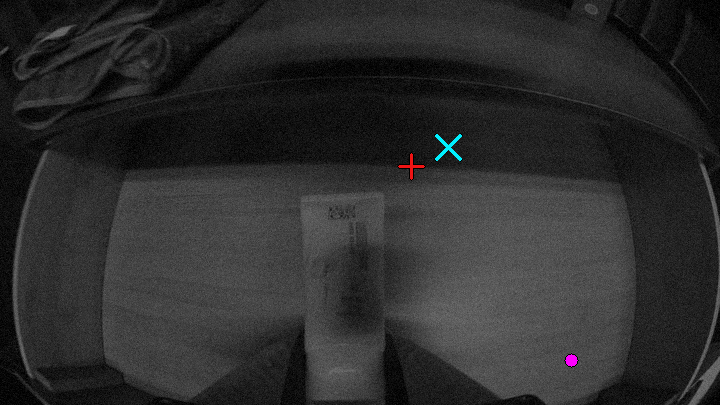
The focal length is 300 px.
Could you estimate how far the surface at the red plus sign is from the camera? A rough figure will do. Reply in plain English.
From the viewpoint of this photo, the surface at the red plus sign is 204 millimetres away.
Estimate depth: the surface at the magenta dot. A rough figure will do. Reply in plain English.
The camera sees the surface at the magenta dot at a depth of 151 millimetres.
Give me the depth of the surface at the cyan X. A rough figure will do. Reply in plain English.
The image puts the surface at the cyan X at a depth of 209 millimetres.
